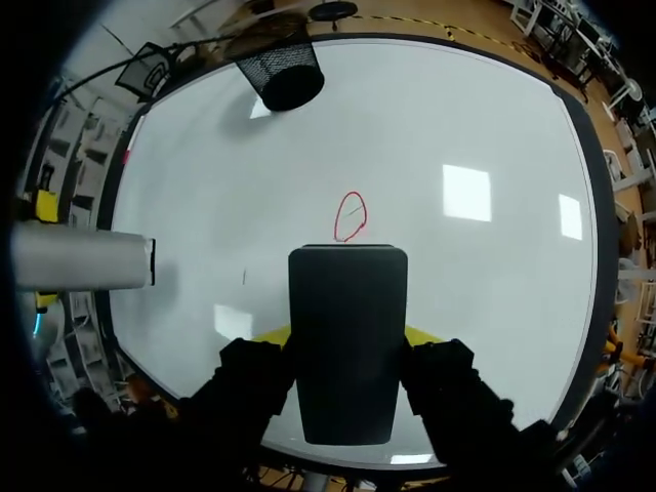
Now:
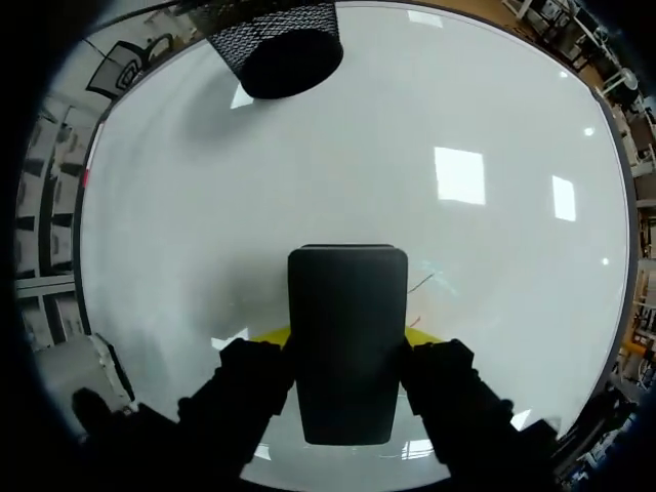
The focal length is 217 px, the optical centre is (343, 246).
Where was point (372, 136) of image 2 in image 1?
[334, 132]
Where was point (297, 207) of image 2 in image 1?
[289, 170]
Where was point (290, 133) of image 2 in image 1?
[290, 132]
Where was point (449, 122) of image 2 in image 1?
[384, 121]
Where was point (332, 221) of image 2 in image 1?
[307, 177]
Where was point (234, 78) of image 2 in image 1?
[256, 95]
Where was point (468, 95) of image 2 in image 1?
[403, 103]
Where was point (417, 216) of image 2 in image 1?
[355, 173]
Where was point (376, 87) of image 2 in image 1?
[342, 104]
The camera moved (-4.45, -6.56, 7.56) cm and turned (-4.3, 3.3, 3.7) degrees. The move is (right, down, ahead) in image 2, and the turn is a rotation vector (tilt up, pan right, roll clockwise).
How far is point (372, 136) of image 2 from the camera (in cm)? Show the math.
In image 1: (334, 132)
Lens distortion: too large to triangulate
Estimated depth ≈ 11.3 cm
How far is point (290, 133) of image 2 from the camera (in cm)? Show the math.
In image 1: (290, 132)
Lens distortion: too large to triangulate
Estimated depth ≈ 11.8 cm
